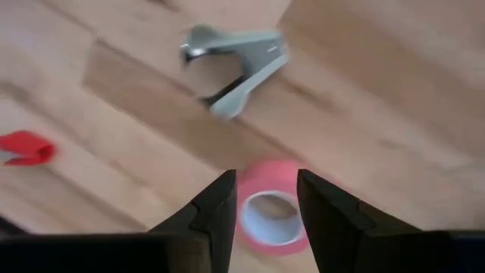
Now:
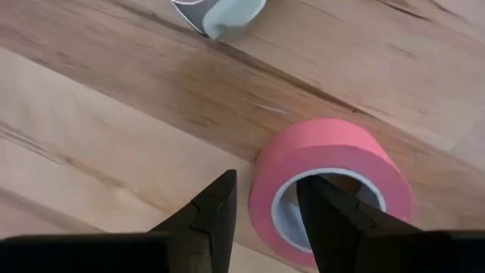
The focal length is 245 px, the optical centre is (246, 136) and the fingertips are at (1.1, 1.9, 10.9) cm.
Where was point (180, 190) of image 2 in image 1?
[185, 194]
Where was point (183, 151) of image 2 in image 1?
[190, 167]
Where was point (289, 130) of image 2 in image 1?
[256, 164]
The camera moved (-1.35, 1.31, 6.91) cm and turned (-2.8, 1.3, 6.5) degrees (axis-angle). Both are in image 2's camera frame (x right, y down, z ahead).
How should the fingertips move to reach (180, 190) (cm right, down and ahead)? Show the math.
Match in image 1: (185, 194)
Lens distortion: small
Without the rotation = (185, 194) rotated by (2.8, -1.3, -6.5) degrees = (186, 189)
Disparity in x = 186 − 180 = 6 px, too small to triangulate
Depth ≈ 13.6 cm
Right of the camera = (x − centre x) × depth ÷ focal length = (180 − 246) × 13.6 ÷ 245 = -3.7 cm
Down from the camera = (y − centre y) × depth ÷ focal length = (190 − 136) × 13.6 ÷ 245 = 3.0 cm
From the fingertips = (right, down, depth) − fingertips = (-3.7, 3.0, 13.6) − (1.1, 1.9, 10.9) = (-4.8, 1.1, 2.7) cm
If I closed now, would that point be between the fingertips? no
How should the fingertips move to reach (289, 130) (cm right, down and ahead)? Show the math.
Match in image 1: (256, 164)
Lens distortion: small
Without the rotation = (256, 164) rotated by (2.8, -1.3, -6.5) degrees = (253, 151)
Disparity in x = 253 − 289 = -36 px
Pixels from centre = 253 − 246 = 7 px
Depth = (focal length × move right − pixels from centre × move ahead) ÷ disparity = (245 × (-1.35) − 7 × 6.91) ÷ (-36) = (-330.75 − 48.37) ÷ (-36) = -379.12 ÷ (-36) = 10.5 cm
Right of the camera = (x − centre x) × depth ÷ focal length = (289 − 246) × 10.5 ÷ 245 = 1.8 cm
Down from the camera = (y − centre y) × depth ÷ focal length = (130 − 136) × 10.5 ÷ 245 = -0.3 cm
From the fingertips = (right, down, depth) − fingertips = (1.8, -0.3, 10.5) − (1.1, 1.9, 10.9) = (0.7, -2.2, -0.4) cm
If I closed now, would that point be between the fingertips? no
